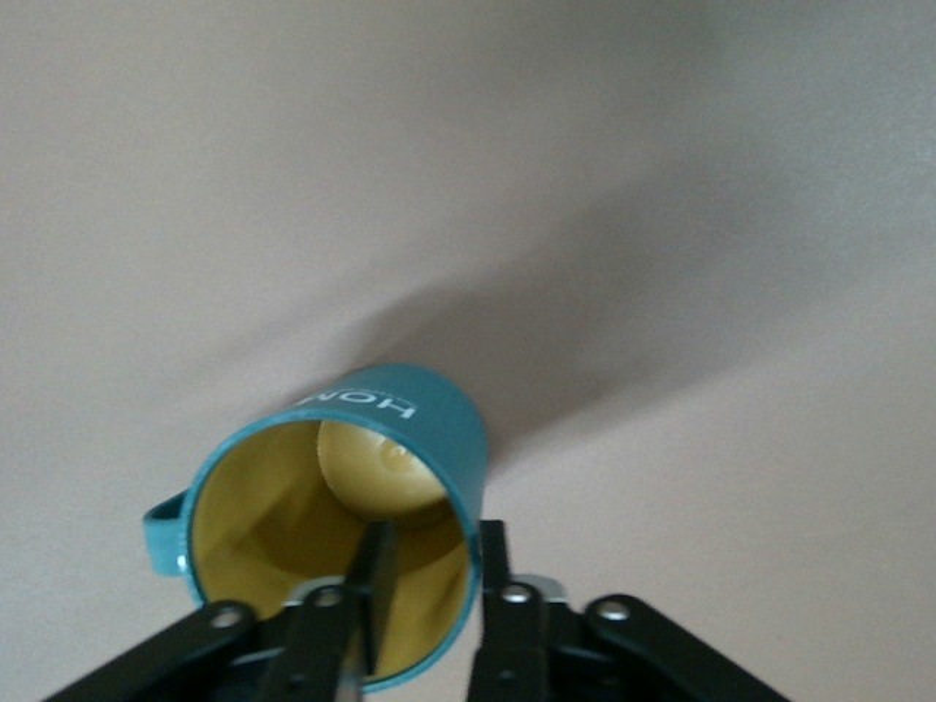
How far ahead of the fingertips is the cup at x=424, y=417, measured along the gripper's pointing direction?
0.3 in.

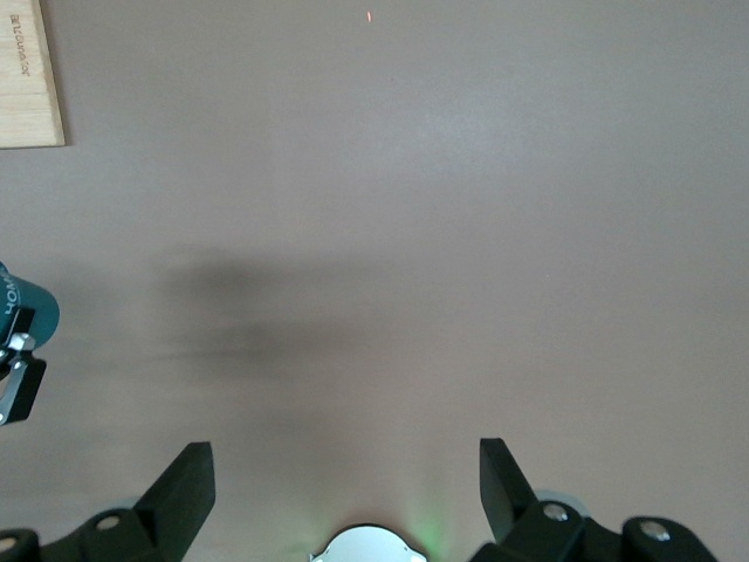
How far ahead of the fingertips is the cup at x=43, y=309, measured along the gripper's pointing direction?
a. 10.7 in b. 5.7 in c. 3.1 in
a. 10.7 in

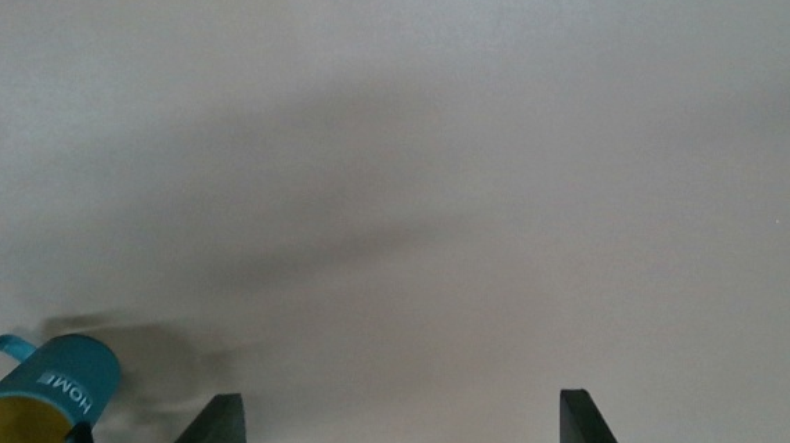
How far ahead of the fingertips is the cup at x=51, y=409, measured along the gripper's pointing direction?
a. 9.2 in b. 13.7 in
a. 9.2 in

